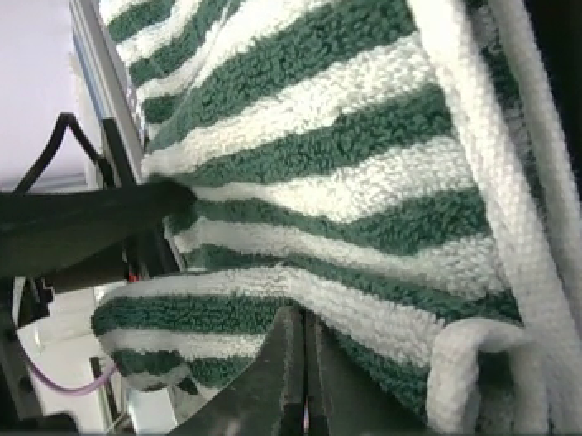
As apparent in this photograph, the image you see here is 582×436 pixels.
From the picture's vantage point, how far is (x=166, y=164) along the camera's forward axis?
0.707 ft

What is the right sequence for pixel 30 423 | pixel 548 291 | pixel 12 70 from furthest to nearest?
pixel 12 70, pixel 30 423, pixel 548 291

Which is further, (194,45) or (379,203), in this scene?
(194,45)

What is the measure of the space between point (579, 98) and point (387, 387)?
0.05m

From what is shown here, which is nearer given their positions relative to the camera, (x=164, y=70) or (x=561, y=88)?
(x=561, y=88)

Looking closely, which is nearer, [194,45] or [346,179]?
[346,179]

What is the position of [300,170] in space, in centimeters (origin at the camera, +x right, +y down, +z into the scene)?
(0.2, -0.9, 12.7)

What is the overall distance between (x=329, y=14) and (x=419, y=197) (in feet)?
0.11

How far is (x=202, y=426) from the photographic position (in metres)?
0.08

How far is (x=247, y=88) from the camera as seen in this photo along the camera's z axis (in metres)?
0.14

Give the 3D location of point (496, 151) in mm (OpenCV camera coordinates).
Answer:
(28, -9, 87)

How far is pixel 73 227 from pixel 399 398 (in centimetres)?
15.0

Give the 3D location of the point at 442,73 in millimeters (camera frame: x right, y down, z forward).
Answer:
(21, -20, 89)

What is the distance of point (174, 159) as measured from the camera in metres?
0.20

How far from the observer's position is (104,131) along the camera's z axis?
499 mm

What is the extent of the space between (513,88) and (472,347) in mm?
36

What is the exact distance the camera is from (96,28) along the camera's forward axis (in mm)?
548

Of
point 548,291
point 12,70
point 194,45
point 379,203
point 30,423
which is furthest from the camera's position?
point 12,70

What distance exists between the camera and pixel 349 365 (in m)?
0.10

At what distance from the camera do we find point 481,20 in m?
0.09

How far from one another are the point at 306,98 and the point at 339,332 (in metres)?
0.04

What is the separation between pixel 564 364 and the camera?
0.09 metres

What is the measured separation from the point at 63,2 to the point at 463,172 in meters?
0.64
